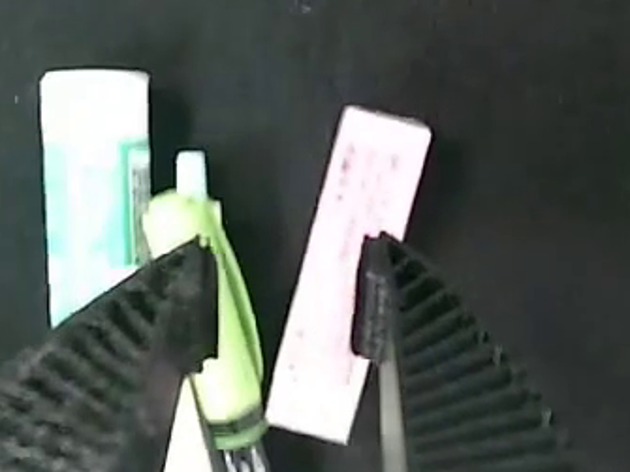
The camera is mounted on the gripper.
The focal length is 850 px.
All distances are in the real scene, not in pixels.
The vector from the spot at (x=0, y=91) to the spot at (x=94, y=143) has a length of 3.0 cm.
From the spot at (x=377, y=130) to the spot at (x=57, y=68) it is 6.7 cm.
The vector from the spot at (x=591, y=228) to the spot at (x=0, y=123) has a length of 12.0 cm.
The distance from the camera to the spot at (x=377, y=130) is 15.9 cm.
From the look of it, the spot at (x=0, y=123) is 17.3 cm from the camera.
